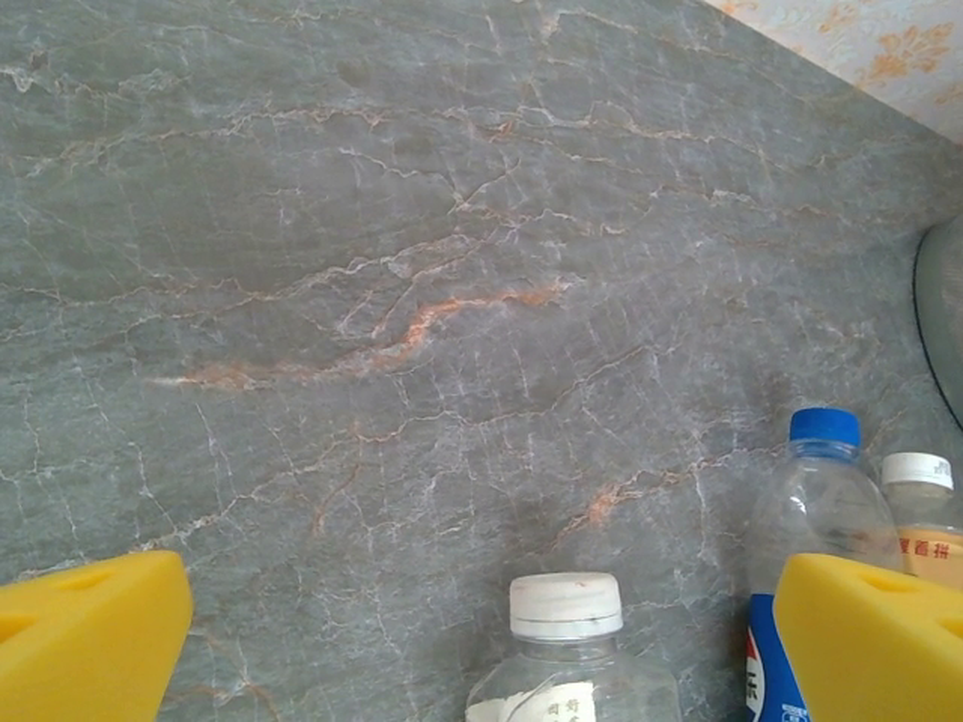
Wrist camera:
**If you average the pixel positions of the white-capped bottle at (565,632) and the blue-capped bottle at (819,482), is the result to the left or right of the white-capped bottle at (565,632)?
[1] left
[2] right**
2

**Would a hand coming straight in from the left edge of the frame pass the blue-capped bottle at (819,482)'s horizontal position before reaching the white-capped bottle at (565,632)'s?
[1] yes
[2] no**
2

